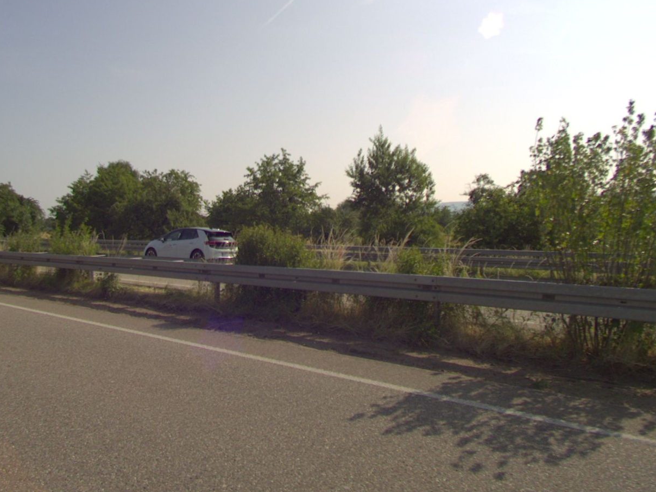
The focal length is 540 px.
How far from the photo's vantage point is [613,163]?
5484 mm

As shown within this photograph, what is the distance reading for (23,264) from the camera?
12526mm

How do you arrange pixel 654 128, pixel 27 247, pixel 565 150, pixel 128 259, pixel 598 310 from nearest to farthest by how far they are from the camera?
pixel 654 128 → pixel 598 310 → pixel 565 150 → pixel 128 259 → pixel 27 247

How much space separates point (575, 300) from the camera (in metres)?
5.88

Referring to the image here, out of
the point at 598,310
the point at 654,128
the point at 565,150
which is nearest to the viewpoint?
the point at 654,128

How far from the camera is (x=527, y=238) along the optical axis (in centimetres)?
2828

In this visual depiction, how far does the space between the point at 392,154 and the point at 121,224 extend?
71.9ft

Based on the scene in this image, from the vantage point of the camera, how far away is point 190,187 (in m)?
53.9

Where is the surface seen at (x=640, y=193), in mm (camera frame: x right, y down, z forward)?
(2858, -489, 5408)

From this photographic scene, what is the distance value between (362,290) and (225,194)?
66.2 meters

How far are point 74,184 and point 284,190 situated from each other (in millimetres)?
20488

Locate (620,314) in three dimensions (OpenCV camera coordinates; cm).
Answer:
(277, 62, 563)

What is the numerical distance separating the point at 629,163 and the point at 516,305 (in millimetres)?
1881

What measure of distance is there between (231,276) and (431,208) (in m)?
35.6

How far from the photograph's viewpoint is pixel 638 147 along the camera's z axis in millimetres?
5376

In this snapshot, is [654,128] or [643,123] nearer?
[654,128]

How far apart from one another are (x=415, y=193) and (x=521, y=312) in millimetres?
34670

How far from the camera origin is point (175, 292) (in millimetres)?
11863

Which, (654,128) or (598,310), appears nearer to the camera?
(654,128)

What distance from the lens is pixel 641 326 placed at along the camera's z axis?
567 centimetres

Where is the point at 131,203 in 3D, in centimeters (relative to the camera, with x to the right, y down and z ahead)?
(-1548, -323, 4110)

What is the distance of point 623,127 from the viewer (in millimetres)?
5932

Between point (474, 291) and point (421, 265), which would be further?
point (421, 265)
